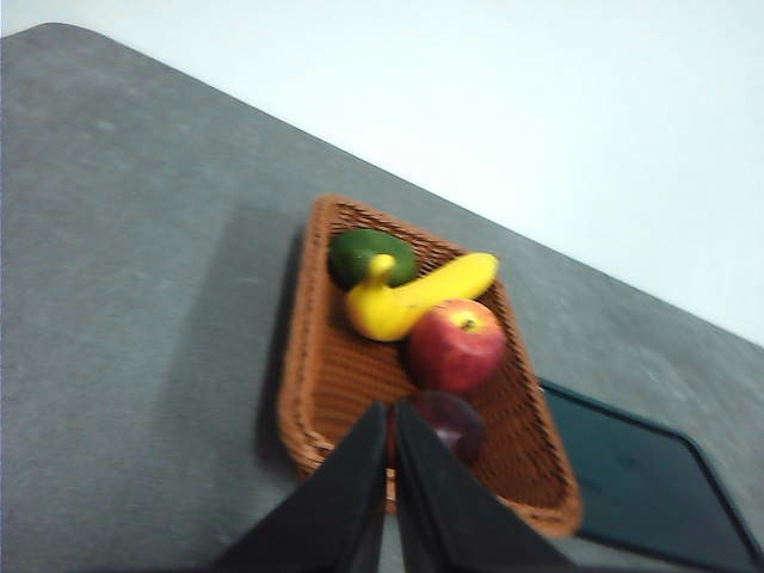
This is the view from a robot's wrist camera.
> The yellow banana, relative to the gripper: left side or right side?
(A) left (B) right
(B)
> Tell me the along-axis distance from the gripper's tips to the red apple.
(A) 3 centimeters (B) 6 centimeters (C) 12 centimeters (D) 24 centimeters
(D)
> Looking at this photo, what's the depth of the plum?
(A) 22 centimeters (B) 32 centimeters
(B)
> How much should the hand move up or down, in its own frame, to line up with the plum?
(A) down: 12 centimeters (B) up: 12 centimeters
(A)
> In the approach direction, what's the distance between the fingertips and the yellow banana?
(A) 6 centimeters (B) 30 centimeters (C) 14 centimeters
(B)
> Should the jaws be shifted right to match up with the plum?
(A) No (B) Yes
(B)
